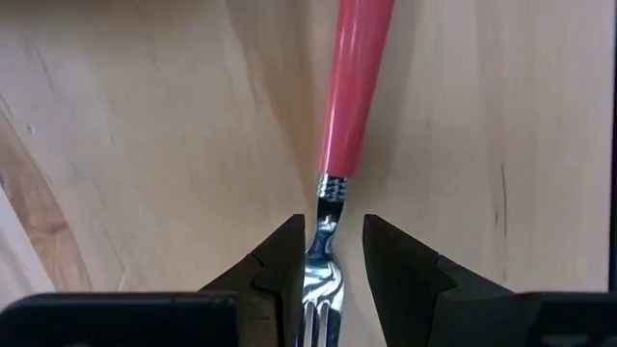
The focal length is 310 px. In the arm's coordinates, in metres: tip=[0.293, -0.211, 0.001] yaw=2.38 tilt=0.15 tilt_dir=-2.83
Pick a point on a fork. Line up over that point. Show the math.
Fork: pixel (354, 92)
Spot straight below the gripper: (336, 223)
Gap right in the image ≈ 0.005 m
Gap up in the image ≈ 0.047 m
Image right, in the arm's axes = (cos(yaw), sin(yaw)) = (cos(2.38), sin(2.38)) = (-0.724, 0.690)
Image up, in the arm's axes = (-sin(yaw), cos(yaw)) = (-0.690, -0.724)
Move = gap right × image right + gap up × image up = 0.005 × (-0.724, 0.690) + 0.047 × (-0.690, -0.724) = (-0.036, -0.031) m
Goal = tip + move = (0.293, -0.211) + (-0.036, -0.031) = (0.257, -0.242) m
Length of the move = √((-0.036)² + (-0.031)²) = 0.048 m
Already lined up (within 0.02 m)? 0.048 ≥ 0.02, so no
